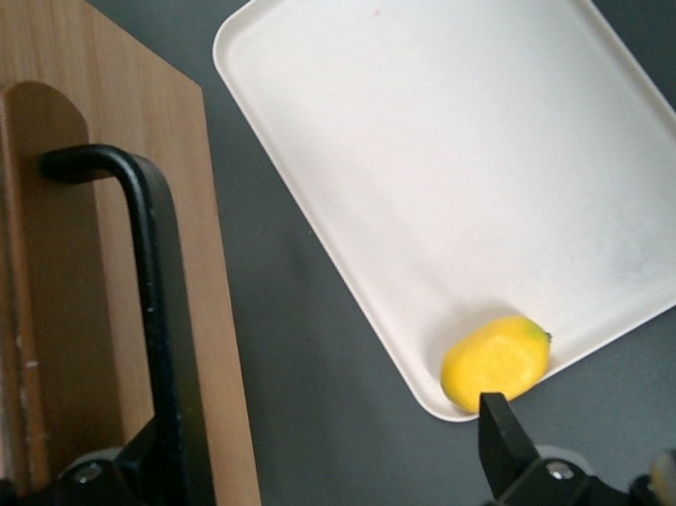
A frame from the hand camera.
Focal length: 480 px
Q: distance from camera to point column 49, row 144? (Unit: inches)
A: 5.9
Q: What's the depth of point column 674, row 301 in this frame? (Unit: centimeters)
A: 32.2
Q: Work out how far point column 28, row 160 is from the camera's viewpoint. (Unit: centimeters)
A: 14.0
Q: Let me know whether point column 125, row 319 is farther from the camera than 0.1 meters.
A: yep
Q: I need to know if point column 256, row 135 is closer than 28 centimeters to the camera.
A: nope
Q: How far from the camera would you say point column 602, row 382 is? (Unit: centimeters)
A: 34.1
